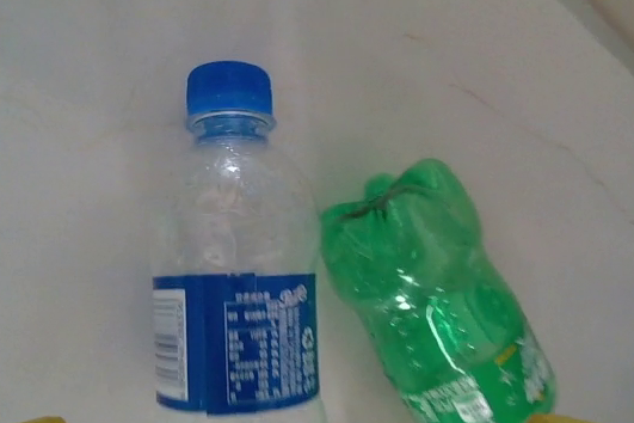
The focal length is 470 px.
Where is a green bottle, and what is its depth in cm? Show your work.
Pixel: (463, 361)
Edges: (382, 364), (515, 297)
Size in the image = sqrt((515 - 382)^2 + (364 - 297)^2) = 149 px
Real size: about 5.6 cm
Distance = focal length * real size / size in the image = 470 * 5.6 / 149 = 17.7 cm
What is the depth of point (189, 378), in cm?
13.8
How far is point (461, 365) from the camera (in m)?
0.166
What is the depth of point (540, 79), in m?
0.238
